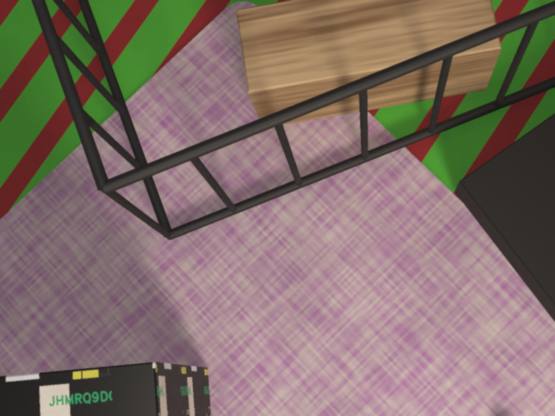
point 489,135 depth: 63.5 cm
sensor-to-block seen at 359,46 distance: 56.8 cm
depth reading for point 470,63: 57.9 cm
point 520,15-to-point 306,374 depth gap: 14.0 cm
